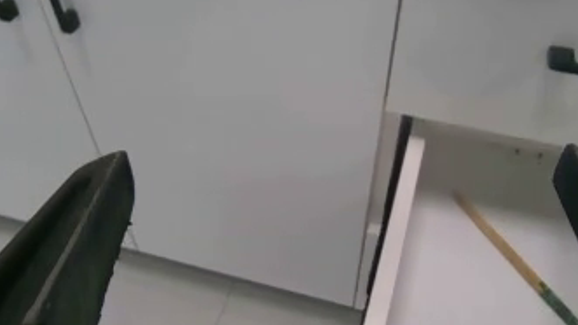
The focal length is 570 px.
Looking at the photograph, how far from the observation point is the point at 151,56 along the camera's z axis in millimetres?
656

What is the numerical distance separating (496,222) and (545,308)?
0.415 feet

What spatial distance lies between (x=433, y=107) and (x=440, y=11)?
0.111m

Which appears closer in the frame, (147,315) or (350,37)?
(350,37)

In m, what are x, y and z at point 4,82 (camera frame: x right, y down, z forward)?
(-0.378, -0.105, 0.769)

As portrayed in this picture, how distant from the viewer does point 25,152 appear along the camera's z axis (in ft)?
2.886

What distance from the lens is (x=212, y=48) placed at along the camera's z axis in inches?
24.45

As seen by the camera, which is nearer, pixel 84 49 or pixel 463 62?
pixel 463 62

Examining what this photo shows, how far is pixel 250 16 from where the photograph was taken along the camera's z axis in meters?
0.578

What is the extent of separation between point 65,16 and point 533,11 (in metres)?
0.469

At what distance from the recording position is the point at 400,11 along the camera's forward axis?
529 millimetres

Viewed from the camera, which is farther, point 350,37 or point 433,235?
point 433,235

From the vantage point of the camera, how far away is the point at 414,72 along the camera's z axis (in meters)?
0.569

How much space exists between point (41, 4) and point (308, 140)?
1.096 ft

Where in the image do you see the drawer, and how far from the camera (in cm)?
(386, 266), 52.2 cm

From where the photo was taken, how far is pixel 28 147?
2.835 ft

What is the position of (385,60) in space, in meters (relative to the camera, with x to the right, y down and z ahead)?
(0.094, -0.101, 0.570)

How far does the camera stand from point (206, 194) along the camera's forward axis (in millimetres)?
824
